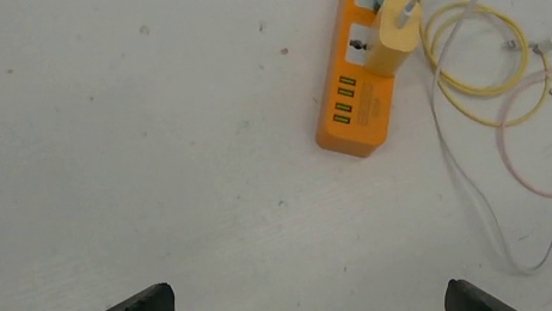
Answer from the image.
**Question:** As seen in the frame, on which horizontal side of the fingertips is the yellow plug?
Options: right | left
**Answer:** right

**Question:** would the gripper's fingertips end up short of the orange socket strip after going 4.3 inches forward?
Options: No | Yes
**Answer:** Yes

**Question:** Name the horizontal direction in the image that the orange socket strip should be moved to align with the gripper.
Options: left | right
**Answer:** left

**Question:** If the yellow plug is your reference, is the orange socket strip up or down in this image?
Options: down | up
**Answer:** down

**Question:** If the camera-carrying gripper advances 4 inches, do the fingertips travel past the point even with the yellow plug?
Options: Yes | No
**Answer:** No

